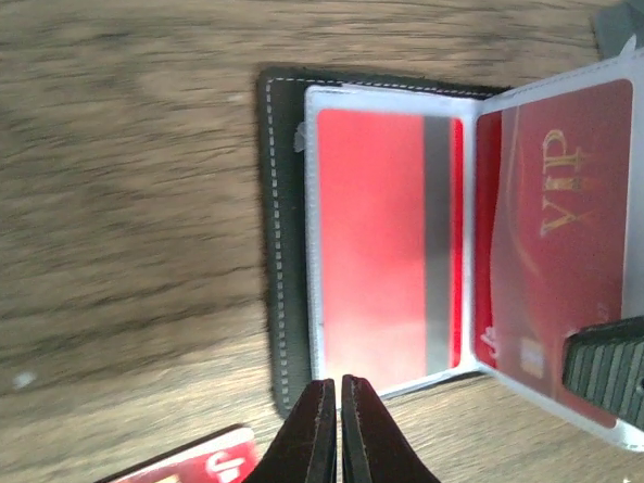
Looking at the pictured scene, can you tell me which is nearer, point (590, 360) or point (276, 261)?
point (590, 360)

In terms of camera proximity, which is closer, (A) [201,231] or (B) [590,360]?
(B) [590,360]

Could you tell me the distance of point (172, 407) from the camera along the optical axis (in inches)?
4.79

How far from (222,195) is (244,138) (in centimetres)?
1.8

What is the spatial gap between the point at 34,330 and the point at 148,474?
5.1 cm

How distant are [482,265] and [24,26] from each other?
148 millimetres

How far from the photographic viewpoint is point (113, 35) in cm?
11.0

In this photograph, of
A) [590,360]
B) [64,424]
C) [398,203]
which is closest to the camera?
[590,360]

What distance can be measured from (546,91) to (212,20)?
3.76 inches

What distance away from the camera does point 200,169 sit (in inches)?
4.69

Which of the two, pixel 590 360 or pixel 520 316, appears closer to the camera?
pixel 590 360

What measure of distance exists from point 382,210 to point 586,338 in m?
0.07

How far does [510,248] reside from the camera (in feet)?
0.44

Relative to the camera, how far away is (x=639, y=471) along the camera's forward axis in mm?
197

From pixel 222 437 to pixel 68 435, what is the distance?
4.0 cm

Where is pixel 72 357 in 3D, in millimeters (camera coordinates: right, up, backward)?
(-65, -30, -112)

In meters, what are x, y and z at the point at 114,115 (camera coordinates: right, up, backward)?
(-0.053, 0.032, -0.111)

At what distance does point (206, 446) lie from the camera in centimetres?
12.5

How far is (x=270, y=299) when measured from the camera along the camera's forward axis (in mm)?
128

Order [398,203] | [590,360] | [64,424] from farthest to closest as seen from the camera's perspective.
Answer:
[398,203], [64,424], [590,360]

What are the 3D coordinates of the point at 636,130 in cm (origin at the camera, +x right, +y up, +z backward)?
(7.1, 2.5, -9.3)

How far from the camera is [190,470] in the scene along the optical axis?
0.12 m

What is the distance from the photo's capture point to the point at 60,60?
106mm
